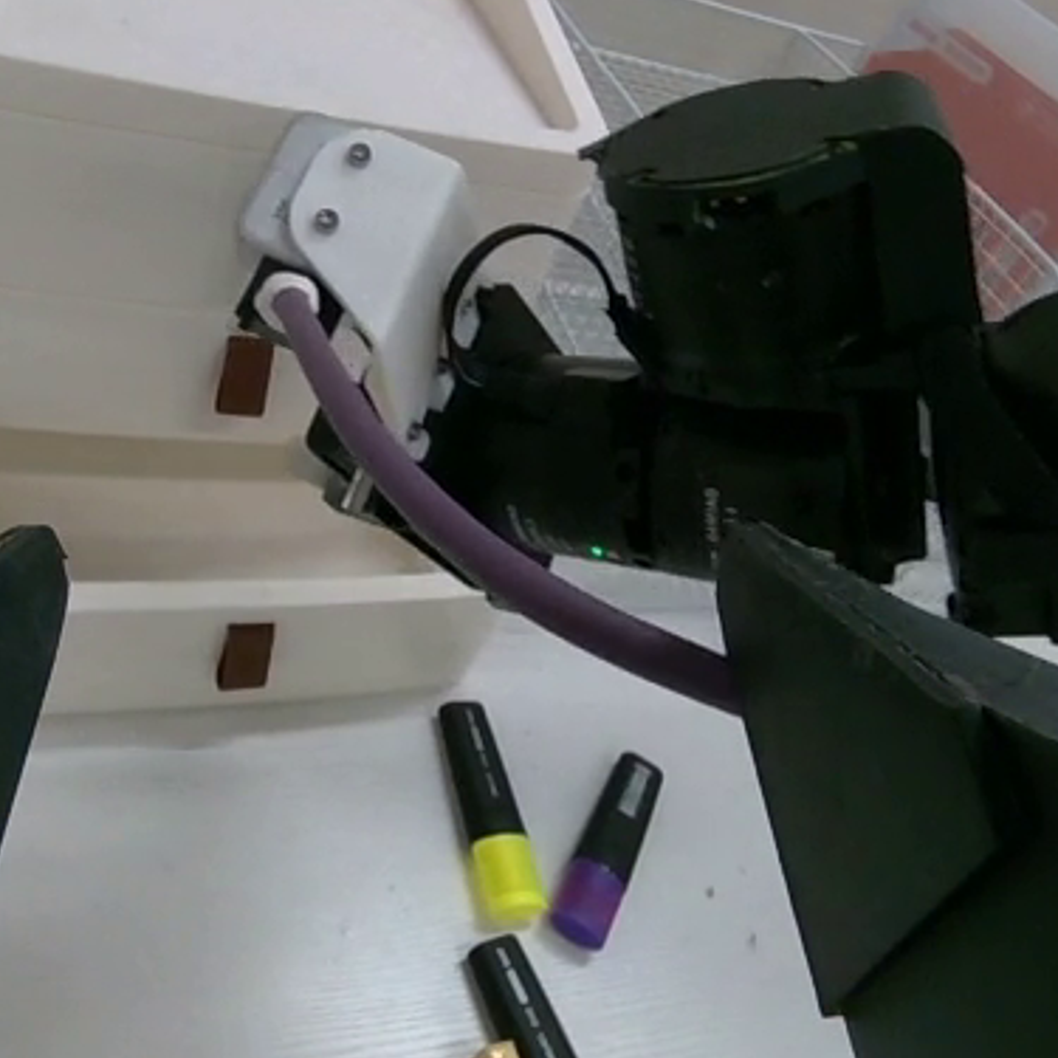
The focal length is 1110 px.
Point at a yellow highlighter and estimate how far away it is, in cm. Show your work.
Pixel: (509, 884)
Opposite edges: (449, 703), (521, 925)
Apparent span = sqrt((521 - 449)^2 + (925 - 703)^2) = 233 px
Physical span ≈ 10.6 cm
Distance = focal length * physical span / apparent span = 1110 * 10.6 / 233 = 50.5 cm
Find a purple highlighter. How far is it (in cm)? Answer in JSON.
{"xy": [596, 878], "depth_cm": 48.3}
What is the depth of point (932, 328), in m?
0.221
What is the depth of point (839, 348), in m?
0.226
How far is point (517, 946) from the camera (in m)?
0.454
